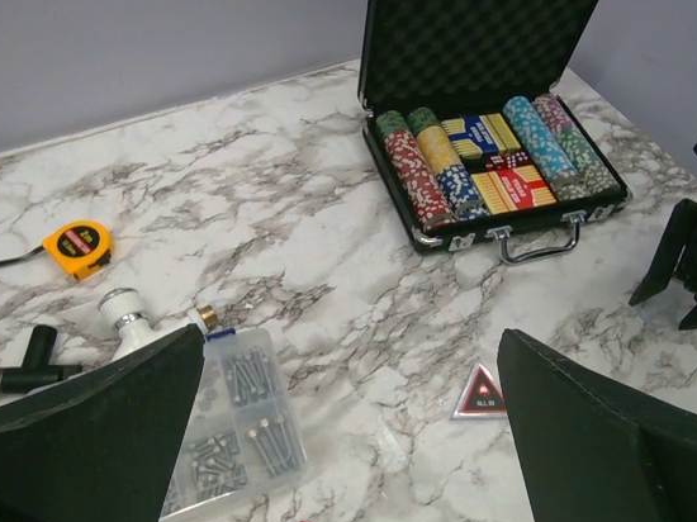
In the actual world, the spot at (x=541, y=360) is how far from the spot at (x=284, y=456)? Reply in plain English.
distance from the spot at (x=541, y=360) to the spot at (x=284, y=456) is roughly 34.9 cm
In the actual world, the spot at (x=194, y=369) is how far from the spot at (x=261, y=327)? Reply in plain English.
distance from the spot at (x=194, y=369) to the spot at (x=261, y=327) is roughly 31.0 cm
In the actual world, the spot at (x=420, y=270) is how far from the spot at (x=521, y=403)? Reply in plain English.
distance from the spot at (x=420, y=270) to the spot at (x=521, y=403) is roughly 43.5 cm
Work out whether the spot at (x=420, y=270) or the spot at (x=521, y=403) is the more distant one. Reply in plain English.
Between the spot at (x=420, y=270) and the spot at (x=521, y=403), the one lying at greater depth is the spot at (x=420, y=270).
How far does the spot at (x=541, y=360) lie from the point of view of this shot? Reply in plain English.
The spot at (x=541, y=360) has a depth from the camera of 11.2 cm.
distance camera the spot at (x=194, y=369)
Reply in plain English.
In this image, the depth of the spot at (x=194, y=369) is roughly 14.6 cm.
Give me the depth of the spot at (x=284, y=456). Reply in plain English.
The distance from the camera to the spot at (x=284, y=456) comes out to 41.5 cm.
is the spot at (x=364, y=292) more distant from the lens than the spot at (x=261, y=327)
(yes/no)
Yes
